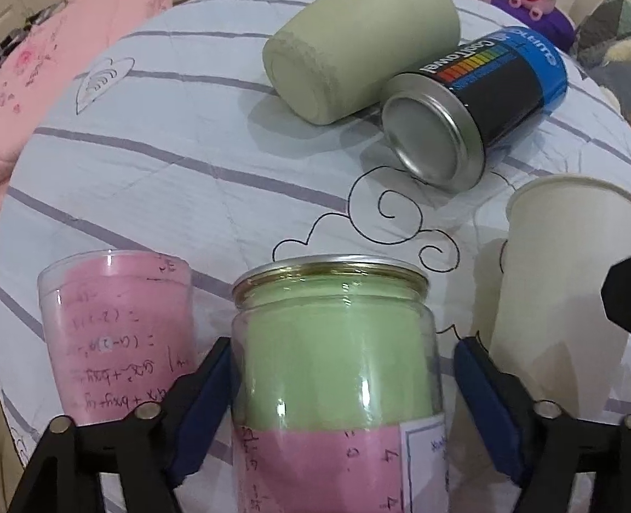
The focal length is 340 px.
Q1. What is the true 3D distance from point 540,85 to point 340,323? I need it in cm.
A1. Roughly 15.4 cm.

Q2. Is point 540,85 in excess of 20 cm from the lens? (Y/N)
A2. N.

Q3. Could you estimate how far point 294,281 is from the camera? I need it in cm.
A3. Roughly 9.5 cm.

Q4. Which of point 340,323 and point 376,57 is the camera farther from?
A4. Point 376,57.

Q5. What's the distance to point 418,417 from the camera position? I need it in cm.
A5. Roughly 8.3 cm.

Q6. Between point 509,284 and point 326,38, which is nearer the lens?
A6. Point 509,284.

